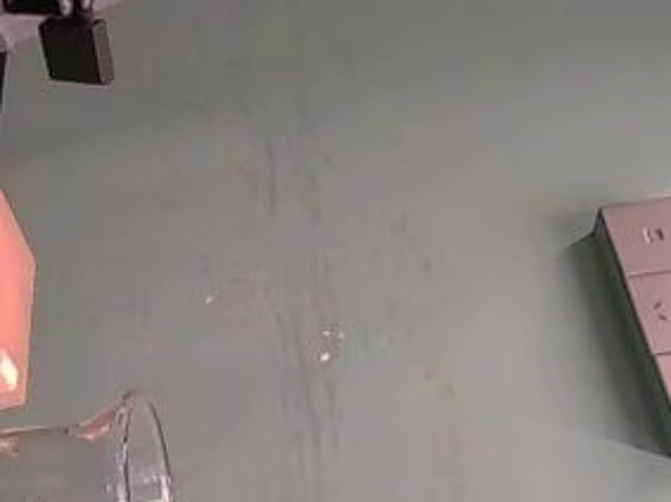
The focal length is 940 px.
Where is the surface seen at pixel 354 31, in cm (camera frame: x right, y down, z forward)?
(2.1, -25.7, 113.0)

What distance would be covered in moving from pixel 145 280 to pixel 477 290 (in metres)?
0.33

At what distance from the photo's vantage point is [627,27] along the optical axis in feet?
3.67

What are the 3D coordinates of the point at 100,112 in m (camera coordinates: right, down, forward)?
(-0.270, -0.159, 1.071)

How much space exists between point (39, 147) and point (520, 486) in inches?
25.07

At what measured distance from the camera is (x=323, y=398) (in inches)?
33.66

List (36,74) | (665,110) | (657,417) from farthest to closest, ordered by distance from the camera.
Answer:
1. (36,74)
2. (665,110)
3. (657,417)

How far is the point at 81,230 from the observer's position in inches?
38.36

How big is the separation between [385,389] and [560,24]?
0.52 meters

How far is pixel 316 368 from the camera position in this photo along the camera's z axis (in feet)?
2.87

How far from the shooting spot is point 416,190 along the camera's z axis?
99.1cm

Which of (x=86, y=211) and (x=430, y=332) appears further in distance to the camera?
(x=86, y=211)

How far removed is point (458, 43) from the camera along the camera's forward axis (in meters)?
1.11

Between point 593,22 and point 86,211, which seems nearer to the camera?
point 86,211

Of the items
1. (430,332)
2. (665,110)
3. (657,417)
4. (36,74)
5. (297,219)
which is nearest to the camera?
(657,417)

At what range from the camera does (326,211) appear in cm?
97.8

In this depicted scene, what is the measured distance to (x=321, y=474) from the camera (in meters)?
0.81

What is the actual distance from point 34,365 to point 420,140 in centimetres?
47.0

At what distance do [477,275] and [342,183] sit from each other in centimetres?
17.7

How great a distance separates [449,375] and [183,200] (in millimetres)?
339

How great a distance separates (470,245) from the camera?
950mm

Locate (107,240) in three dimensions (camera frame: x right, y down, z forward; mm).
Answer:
(-238, -11, 967)

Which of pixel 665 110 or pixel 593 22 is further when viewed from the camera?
pixel 593 22
